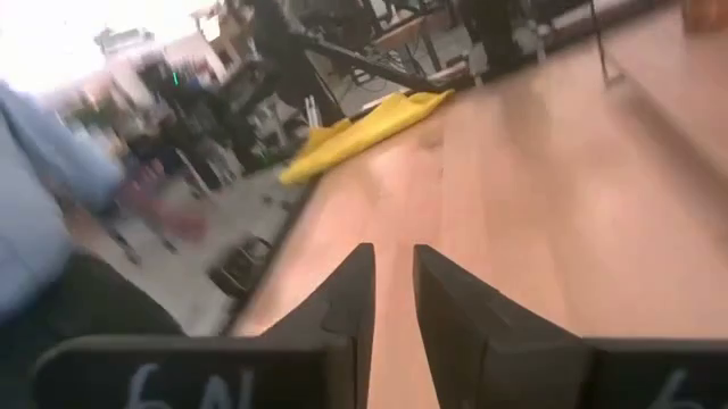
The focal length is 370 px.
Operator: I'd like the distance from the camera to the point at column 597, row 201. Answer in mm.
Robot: Roughly 313mm.
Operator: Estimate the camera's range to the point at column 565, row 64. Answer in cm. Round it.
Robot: I'd estimate 57cm.
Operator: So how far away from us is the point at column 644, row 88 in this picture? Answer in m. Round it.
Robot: The point at column 644, row 88 sits about 0.33m away.
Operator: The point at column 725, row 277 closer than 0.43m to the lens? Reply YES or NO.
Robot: YES.
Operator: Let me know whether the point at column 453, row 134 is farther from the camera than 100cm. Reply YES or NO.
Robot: NO.
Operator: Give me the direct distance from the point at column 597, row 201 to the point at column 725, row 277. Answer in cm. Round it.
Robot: About 11cm, straight-line.
